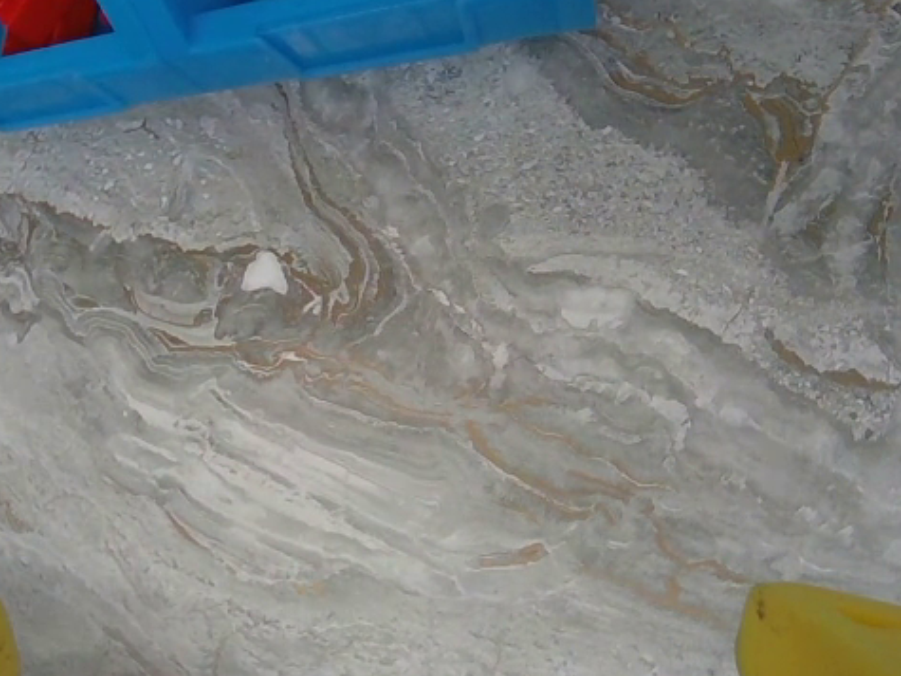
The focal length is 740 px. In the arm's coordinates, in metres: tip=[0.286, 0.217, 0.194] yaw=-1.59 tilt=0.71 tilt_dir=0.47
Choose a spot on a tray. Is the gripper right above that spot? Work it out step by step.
Tray: pixel (330, 31)
Going straight down, the gripper lands at: (568, 524)
Offset right in the picture ≈ -0.062 m
Offset up in the picture ≈ 0.169 m
Picture right, in the arm's axes = (cos(yaw), sin(yaw)) = (cos(-1.59), sin(-1.59)) = (-0.019, -1.000)
Picture up, in the arm's axes = (-sin(yaw), cos(yaw)) = (1.000, -0.019)
Move = offset right * picture right + offset up * picture up = -0.062 * (-0.019, -1.000) + 0.169 * (1.000, -0.019) = (0.170, 0.059) m
Goal = tip + move = (0.286, 0.217) + (0.170, 0.059) = (0.456, 0.276) m
Length of the move = sqrt(0.170^2 + 0.059^2) = 0.180 m
Lined up (within 0.02 m)? 0.180 >= 0.02, so no
